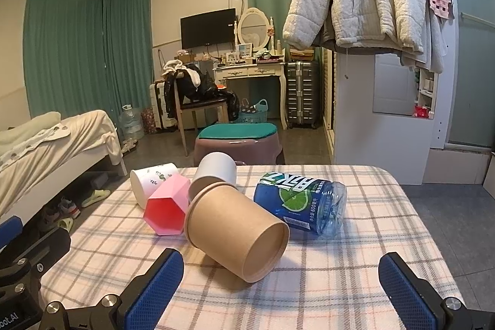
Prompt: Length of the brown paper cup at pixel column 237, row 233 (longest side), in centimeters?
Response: Maybe 11.4 cm.

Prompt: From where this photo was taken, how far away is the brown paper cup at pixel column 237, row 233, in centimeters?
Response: Its depth is about 21.6 cm.

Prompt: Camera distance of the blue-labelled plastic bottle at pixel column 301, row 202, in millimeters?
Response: Roughly 277 mm from the viewpoint.

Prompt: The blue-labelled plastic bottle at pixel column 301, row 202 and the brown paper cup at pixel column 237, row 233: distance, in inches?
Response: About 3.7 in.

